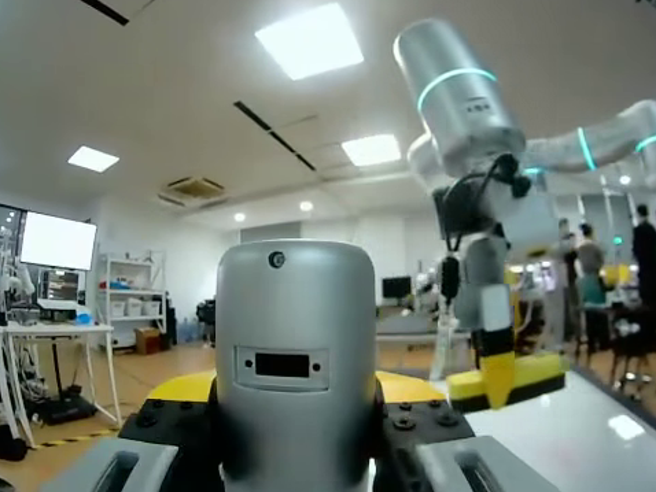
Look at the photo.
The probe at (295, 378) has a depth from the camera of 0.07 metres.
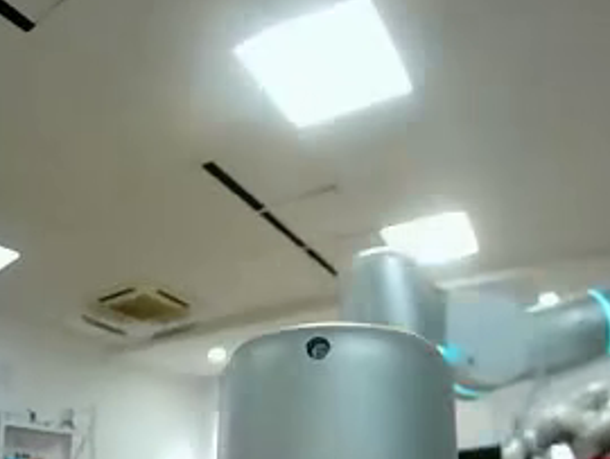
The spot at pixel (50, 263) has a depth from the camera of 3.46 metres.
